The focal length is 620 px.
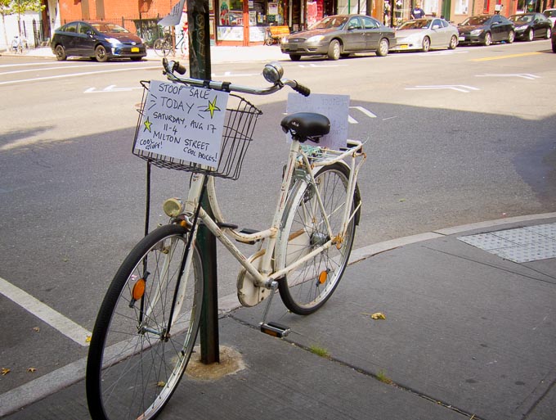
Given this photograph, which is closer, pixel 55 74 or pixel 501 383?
pixel 501 383

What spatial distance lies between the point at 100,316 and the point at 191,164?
0.79 m

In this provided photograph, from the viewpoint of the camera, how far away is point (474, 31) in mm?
30453

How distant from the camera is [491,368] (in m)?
3.35

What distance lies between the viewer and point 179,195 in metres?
6.59

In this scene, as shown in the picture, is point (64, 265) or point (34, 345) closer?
point (34, 345)

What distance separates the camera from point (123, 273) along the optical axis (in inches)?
101

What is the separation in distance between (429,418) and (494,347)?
848 mm

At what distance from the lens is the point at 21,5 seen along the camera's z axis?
30.7 metres

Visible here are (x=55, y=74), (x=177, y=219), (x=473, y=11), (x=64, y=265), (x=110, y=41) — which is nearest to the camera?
(x=177, y=219)

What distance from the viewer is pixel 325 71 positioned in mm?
17609

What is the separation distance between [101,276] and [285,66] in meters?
16.0

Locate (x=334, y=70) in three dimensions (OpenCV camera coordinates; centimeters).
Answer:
(163, -407, 1811)

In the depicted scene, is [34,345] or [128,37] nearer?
[34,345]

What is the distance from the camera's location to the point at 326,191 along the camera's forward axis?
4078mm

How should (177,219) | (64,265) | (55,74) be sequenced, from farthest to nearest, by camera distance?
(55,74) → (64,265) → (177,219)

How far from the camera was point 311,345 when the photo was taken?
3598 millimetres

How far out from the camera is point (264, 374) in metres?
3.28

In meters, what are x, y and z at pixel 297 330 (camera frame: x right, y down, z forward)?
(0.12, 0.73, 3.79)

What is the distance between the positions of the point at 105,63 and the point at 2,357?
2044 cm

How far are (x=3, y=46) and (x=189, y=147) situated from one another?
35709 millimetres

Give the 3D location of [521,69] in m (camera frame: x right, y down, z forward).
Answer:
(7.28, -4.21, 18.59)

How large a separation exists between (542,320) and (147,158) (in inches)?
103
